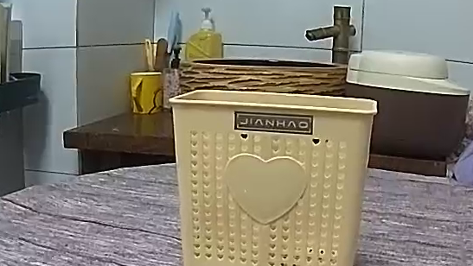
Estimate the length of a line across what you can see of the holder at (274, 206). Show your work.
Physical size ≈ 13.0 cm
Opposite edges: (179, 191), (361, 208)
Size in pixels = √((361 − 179)² + (208 − 191)²) = 183 px
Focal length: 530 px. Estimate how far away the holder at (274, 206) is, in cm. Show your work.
Depth = focal length × physical size / size in pixels = 530 × 13.0 / 183 = 37.7 cm
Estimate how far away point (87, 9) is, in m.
1.123
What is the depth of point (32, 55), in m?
1.141
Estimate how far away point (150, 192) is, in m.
0.670
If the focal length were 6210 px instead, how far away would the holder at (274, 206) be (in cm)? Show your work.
Depth = focal length × physical size / size in pixels = 6210 × 13.0 / 183 = 441.1 cm
